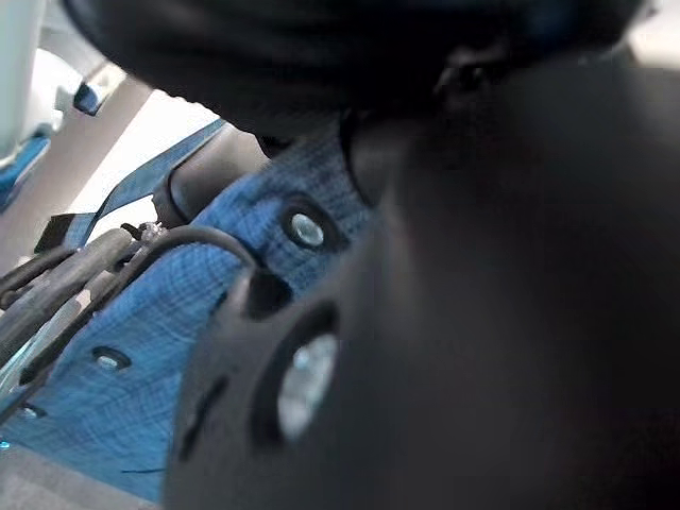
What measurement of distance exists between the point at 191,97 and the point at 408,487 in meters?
0.080

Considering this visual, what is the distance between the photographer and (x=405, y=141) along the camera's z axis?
6.8 centimetres

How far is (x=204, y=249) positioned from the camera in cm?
8.6

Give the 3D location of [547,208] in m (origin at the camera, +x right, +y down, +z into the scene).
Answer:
(0.028, -0.008, 0.046)

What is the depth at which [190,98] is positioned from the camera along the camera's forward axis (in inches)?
2.70

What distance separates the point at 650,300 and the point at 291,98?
6.9cm

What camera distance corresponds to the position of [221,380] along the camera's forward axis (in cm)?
6.5

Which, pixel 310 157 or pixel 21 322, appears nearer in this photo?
pixel 310 157

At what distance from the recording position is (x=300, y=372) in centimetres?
5.6

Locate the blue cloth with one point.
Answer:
[159,351]

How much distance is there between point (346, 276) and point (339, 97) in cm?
3.8

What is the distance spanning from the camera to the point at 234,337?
2.71 inches

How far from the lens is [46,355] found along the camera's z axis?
0.134 m

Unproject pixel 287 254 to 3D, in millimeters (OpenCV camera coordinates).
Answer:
(-18, -3, 86)

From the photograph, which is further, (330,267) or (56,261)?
(56,261)

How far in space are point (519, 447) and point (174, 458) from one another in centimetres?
6.4

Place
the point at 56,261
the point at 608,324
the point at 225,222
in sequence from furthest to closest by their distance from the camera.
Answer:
the point at 56,261 > the point at 225,222 > the point at 608,324

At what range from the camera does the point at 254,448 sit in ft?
0.170
